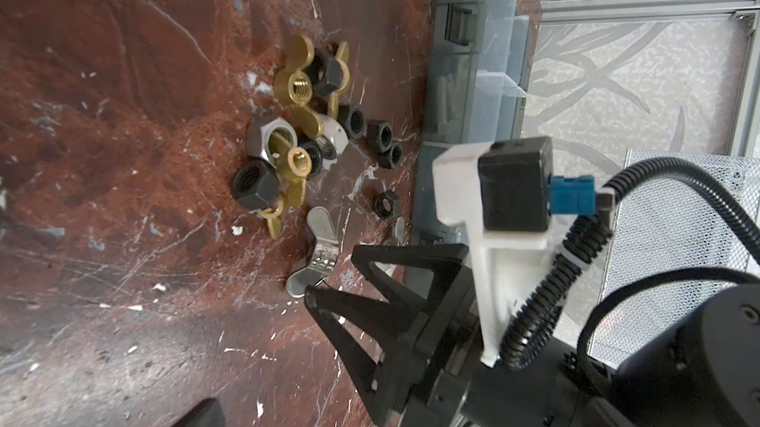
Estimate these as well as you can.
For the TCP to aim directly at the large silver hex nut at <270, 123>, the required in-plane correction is 7 centimetres left and 5 centimetres up.
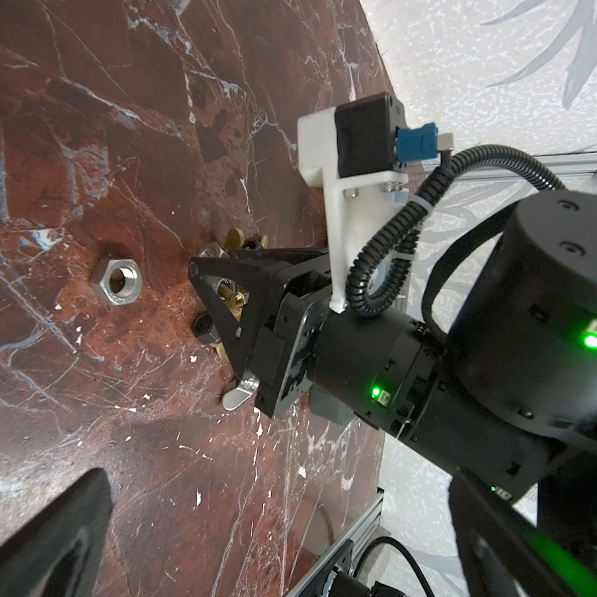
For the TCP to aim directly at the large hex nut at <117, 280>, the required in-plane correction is 10 centimetres left and 1 centimetre up.
